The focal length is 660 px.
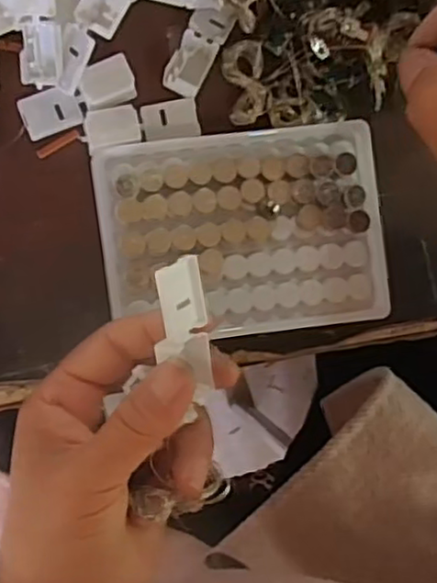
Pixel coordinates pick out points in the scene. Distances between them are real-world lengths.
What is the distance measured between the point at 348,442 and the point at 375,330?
0.388 feet

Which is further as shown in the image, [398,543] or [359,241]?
[398,543]

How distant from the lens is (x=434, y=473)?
1.381 ft

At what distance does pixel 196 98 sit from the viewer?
323 mm

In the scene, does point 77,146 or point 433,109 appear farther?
point 77,146

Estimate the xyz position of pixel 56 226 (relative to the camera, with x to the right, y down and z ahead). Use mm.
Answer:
(-77, -30, 307)

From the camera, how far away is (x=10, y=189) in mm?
308

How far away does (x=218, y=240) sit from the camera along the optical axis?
1.009 feet

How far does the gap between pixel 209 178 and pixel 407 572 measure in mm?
258

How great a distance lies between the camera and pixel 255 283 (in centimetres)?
31.5

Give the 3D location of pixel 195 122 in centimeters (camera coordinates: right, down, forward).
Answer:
(-1.2, -8.0, 32.3)

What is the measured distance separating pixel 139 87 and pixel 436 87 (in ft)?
0.458

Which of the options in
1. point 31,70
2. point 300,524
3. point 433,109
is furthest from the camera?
point 300,524

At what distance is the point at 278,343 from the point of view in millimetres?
325

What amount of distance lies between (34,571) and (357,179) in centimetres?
22.6

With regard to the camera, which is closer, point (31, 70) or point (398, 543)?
point (31, 70)

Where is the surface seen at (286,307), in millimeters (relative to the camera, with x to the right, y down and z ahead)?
(31, 8, 316)

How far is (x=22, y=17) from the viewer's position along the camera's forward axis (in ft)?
0.943

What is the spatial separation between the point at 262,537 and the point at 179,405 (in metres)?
0.186

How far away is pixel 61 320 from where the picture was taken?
301mm

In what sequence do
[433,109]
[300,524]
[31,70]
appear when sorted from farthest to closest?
[300,524] > [31,70] > [433,109]

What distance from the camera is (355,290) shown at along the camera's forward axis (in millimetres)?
323

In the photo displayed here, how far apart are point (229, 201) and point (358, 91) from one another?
0.084m
